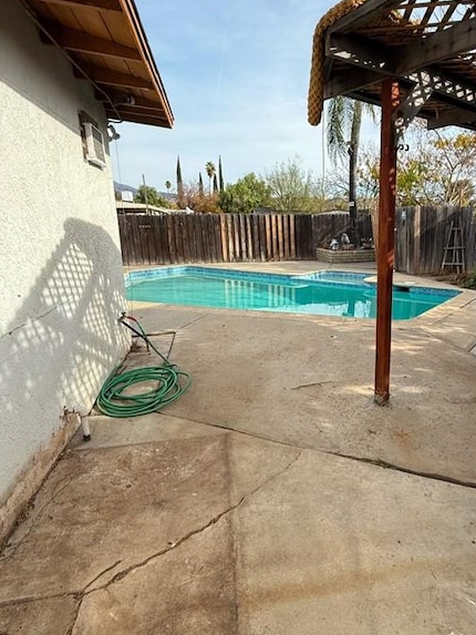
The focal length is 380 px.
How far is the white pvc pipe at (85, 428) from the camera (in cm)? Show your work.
Opposite edges: (83, 414), (87, 442)
Actual size ~ 19.2 cm
Apparent size = sqrt((87 - 83)**2 + (442 - 414)**2) = 28 px
Depth = focal length * actual size / apparent size = 380 * 19.2 / 28 = 260.6 cm
